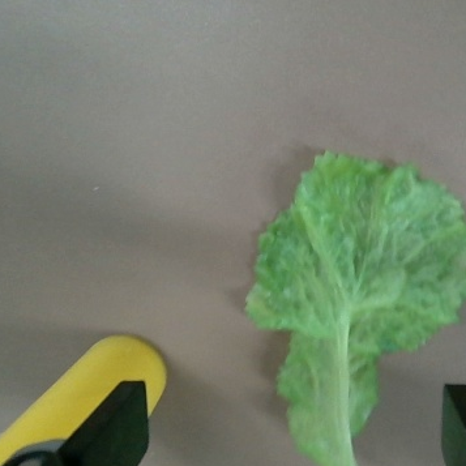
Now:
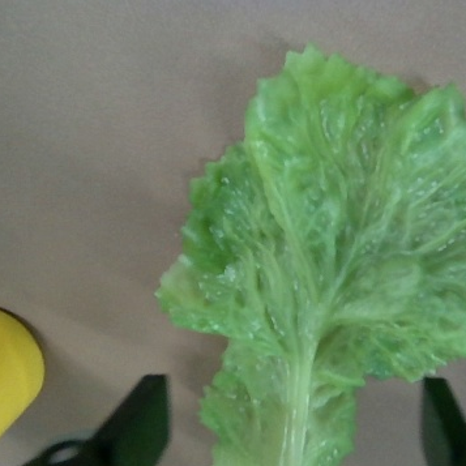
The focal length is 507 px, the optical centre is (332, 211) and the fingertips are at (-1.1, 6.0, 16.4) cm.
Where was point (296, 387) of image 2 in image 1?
[339, 357]
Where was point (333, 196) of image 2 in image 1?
[348, 234]
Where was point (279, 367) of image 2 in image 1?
[327, 346]
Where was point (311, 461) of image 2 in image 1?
[353, 408]
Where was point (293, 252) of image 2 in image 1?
[328, 272]
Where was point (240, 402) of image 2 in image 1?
[304, 372]
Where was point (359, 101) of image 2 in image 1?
[356, 177]
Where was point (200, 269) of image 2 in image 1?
[268, 291]
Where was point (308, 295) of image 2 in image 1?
[340, 297]
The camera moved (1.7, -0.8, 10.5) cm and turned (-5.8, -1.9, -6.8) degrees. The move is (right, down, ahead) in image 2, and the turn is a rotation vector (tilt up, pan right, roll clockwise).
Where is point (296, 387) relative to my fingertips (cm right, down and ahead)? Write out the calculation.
Match in image 1: (339, 357)
Lens distortion: small
Corrected for the turn = (339, 357) rotated by (5.8, 1.9, 6.8) degrees = (341, 304)
Disparity in y = 304 - 387 = -83 px
Pixels from centre = 304 - 211 = 93 px
Depth = (focal length * move down - pixels from centre * move ahead) / disparity = (507 * (-0.8) - 93 * 10.5) / (-83) = (-405.6 - 976.5) / (-83) = -1382.1 / (-83) = 16.7 cm
Right of the camera = (x - centre x) * depth / focal length = (296 - 332) * 16.7 / 507 = -1.2 cm
Down from the camera = (y - centre y) * depth / focal length = (387 - 211) * 16.7 / 507 = 5.8 cm
Offset = (right, down, depth) - fingertips = (-1.2, 5.8, 16.7) - (-1.1, 6.0, 16.4) = (-0.1, -0.2, 0.3) cm
Would closing now pinch that exact spot? yes
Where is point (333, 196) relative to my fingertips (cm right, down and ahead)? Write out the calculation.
Match in image 1: (348, 234)
Lens distortion: small
Corrected for the turn = (348, 234) rotated by (5.8, 1.9, 6.8) degrees = (365, 185)
Disparity in x = 365 - 333 = 32 px
Pixels from centre = 365 - 332 = 33 px
Depth = (focal length * move right - pixels from centre * move ahead) / disparity = (507 * 1.7 - 33 * 10.5) / 32 = (861.9 - 346.5) / 32 = 515.4 / 32 = 16.1 cm
Right of the camera = (x - centre x) * depth / focal length = (333 - 332) * 16.1 / 507 = 0.0 cm
Down from the camera = (y - centre y) * depth / focal length = (196 - 211) * 16.1 / 507 = -0.5 cm
Offset = (right, down, depth) - fingertips = (0.0, -0.5, 16.1) - (-1.1, 6.0, 16.4) = (1.1, -6.5, -0.3) cm
Would closing now pinch that exact spot? no
